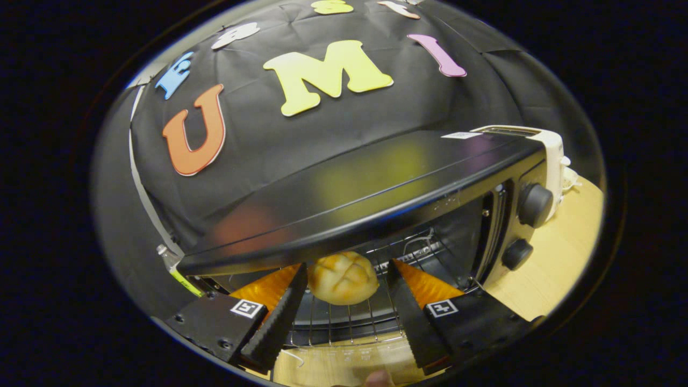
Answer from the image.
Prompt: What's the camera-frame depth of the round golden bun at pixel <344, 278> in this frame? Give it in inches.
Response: Maybe 5.0 in.

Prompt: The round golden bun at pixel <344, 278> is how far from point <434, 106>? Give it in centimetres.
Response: Around 57.7 cm.

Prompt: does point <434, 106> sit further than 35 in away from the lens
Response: Nope.

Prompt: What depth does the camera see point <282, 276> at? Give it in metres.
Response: Point <282, 276> sits about 0.113 m away.

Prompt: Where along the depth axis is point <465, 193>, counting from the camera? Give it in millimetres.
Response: Looks like 70 mm.

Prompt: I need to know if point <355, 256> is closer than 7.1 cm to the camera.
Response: Nope.

